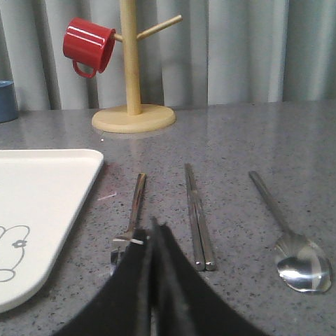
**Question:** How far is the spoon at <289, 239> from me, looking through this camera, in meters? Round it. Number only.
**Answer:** 0.28

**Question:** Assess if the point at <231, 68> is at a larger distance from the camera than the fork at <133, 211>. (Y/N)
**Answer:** Y

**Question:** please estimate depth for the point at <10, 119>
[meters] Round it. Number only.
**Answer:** 0.64

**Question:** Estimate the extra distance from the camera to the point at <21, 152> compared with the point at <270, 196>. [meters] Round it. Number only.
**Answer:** 0.10

